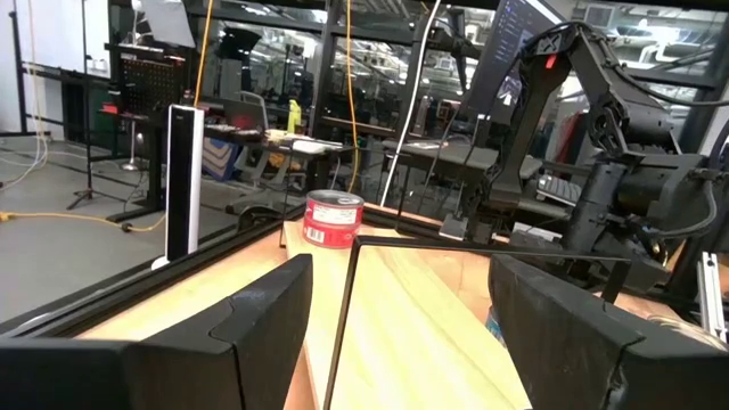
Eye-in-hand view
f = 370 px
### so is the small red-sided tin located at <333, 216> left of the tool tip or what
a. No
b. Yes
b

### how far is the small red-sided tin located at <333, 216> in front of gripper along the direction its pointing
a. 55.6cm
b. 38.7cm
b

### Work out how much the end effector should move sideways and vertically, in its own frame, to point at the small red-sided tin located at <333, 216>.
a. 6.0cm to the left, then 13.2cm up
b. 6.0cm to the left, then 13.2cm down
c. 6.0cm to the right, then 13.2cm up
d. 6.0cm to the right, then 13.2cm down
b

